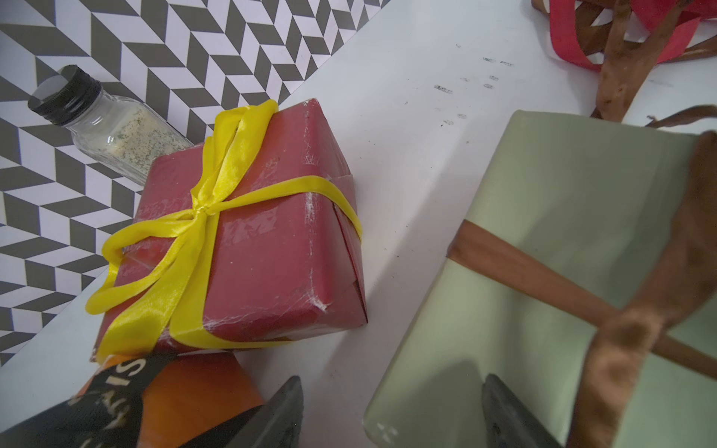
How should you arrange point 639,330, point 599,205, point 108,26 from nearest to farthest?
1. point 639,330
2. point 599,205
3. point 108,26

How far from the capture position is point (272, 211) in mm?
138

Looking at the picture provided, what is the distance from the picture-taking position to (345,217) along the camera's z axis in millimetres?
173

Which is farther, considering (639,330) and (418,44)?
(418,44)

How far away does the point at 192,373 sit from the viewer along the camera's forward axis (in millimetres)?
136

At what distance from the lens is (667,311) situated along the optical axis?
85 mm

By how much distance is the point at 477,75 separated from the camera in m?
0.260

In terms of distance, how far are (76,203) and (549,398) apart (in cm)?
44.7

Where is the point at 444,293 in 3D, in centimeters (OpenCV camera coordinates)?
(3.2, 2.5, 10.9)

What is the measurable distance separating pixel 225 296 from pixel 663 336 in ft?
0.574

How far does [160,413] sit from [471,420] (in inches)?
5.07

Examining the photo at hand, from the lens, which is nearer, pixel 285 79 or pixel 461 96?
pixel 461 96

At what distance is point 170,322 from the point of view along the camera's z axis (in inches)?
4.89

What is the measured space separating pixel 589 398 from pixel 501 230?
62 millimetres

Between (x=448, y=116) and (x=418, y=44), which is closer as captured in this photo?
(x=448, y=116)

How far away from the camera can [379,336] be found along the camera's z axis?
0.583ft

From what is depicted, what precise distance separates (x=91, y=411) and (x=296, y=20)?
0.402 m

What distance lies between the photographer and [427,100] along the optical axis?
0.869 feet

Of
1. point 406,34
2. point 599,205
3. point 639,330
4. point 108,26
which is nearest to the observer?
point 639,330

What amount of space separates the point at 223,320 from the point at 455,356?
104mm

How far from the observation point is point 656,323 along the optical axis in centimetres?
8.5

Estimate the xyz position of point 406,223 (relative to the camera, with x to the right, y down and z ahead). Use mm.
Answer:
(31, -6, 213)

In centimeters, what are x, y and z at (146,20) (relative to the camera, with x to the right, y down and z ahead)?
(-22.7, -20.0, 25.4)
